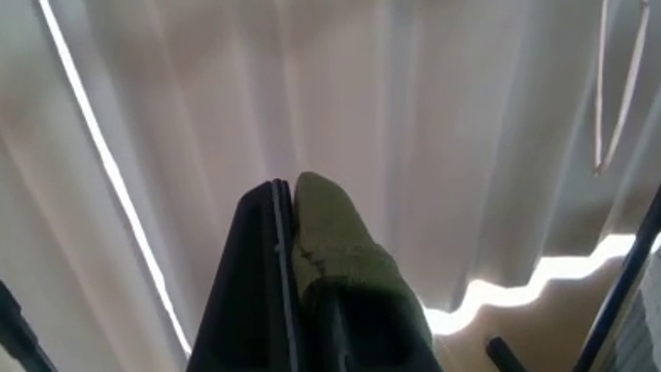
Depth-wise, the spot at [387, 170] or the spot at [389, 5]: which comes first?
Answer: Closer: the spot at [389, 5]
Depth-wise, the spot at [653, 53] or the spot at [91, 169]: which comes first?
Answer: Closer: the spot at [91, 169]
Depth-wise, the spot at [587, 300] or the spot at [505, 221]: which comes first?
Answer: Closer: the spot at [505, 221]
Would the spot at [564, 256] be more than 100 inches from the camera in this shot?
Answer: No.
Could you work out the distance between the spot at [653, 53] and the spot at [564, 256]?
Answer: About 18.8 inches apart.
